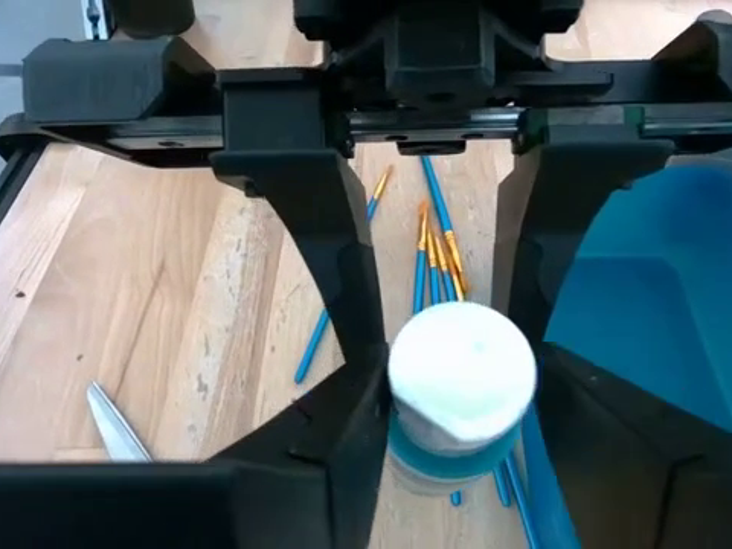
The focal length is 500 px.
> Report the depth value at the brushes near <433, 243>.
[A] 12.1 inches [B] 7.1 inches
A
> camera to the spot at <461, 465> distance pls
[A] 16.7 inches [B] 8.1 inches [C] 1.9 inches [D] 3.9 inches
D
> How far away from the viewer does the spot at <532, 77> sit?
[A] 4.3 inches [B] 9.4 inches [C] 2.0 inches [D] 20.7 inches
A
> which of the spot at <484, 185> and the spot at <316, 410> does the camera see from farther away
[A] the spot at <484, 185> [B] the spot at <316, 410>
A
> Between the spot at <337, 325> and the spot at <572, 171>, which is further from where the shot was taken?
[A] the spot at <337, 325> [B] the spot at <572, 171>
A
> Estimate depth: the spot at <118, 66>.
[A] 1.2 inches [B] 2.2 inches [C] 4.2 inches [D] 0.6 inches
C
